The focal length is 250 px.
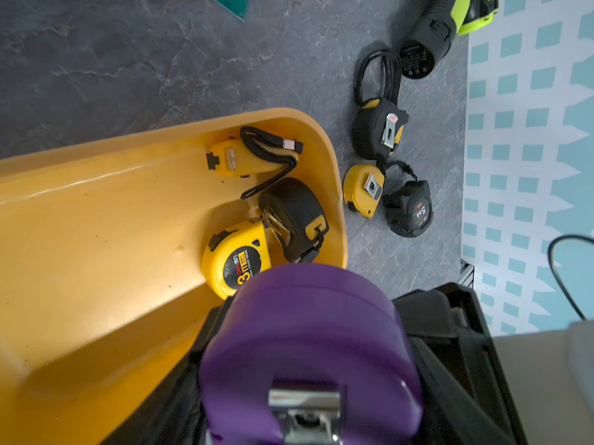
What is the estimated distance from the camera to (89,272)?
17.3 centimetres

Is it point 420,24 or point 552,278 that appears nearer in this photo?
point 420,24

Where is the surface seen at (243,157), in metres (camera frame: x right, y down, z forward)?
(-0.036, -0.042, 0.168)

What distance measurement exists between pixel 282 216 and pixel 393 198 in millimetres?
198

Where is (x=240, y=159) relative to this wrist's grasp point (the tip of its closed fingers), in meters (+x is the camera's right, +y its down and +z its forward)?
(-0.040, -0.088, 0.072)

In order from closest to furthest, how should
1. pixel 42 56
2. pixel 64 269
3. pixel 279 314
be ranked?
pixel 279 314 < pixel 42 56 < pixel 64 269

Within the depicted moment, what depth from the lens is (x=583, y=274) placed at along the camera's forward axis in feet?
1.534

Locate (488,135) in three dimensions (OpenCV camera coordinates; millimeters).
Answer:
(402, -171, 510)

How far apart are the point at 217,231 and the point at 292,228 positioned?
69 millimetres

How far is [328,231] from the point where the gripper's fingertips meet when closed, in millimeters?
143

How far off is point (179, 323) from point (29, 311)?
9.1cm

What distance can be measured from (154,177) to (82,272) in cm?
7.5

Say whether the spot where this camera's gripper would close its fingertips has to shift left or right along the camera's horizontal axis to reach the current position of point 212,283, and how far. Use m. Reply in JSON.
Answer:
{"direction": "left", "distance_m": 0.070}

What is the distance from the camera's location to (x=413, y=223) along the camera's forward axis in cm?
33.9

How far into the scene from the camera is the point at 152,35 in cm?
16.9

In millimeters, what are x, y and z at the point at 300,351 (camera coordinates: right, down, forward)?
(1, 34, 71)

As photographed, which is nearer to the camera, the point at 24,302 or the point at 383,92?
the point at 24,302

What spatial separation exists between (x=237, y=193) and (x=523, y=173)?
573 mm

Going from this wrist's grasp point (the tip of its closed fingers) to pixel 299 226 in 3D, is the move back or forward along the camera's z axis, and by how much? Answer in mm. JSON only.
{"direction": "forward", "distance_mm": 107}

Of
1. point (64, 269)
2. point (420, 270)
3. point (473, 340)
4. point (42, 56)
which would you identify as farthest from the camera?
point (420, 270)

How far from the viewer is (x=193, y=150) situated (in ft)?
0.647

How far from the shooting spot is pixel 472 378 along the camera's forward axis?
0.345 ft

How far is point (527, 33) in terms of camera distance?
1.380 ft

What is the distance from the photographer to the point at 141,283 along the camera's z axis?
0.193 metres

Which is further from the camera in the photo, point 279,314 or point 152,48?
point 152,48

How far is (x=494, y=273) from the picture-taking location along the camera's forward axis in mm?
591

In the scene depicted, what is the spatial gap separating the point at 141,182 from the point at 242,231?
0.263 feet
